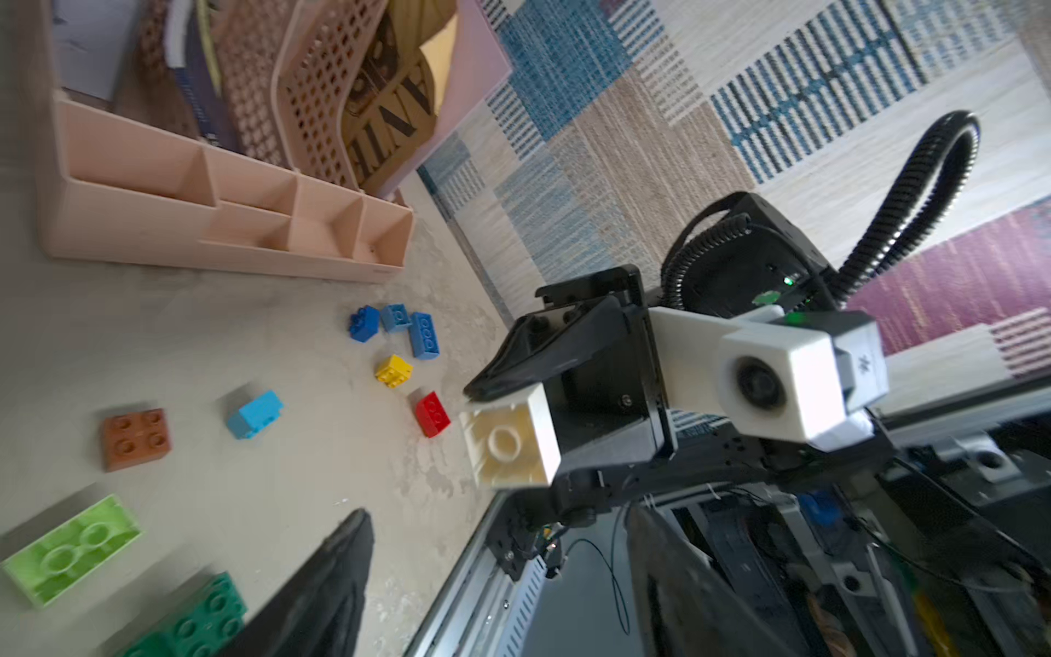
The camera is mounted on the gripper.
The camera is 14.4 in above the table.
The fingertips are 11.8 in off the table.
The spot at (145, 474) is 0.0 in above the table.
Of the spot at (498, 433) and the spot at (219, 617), the spot at (498, 433) is higher.
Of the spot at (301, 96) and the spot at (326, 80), the spot at (301, 96) is lower.
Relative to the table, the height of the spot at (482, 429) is 10.8 in.
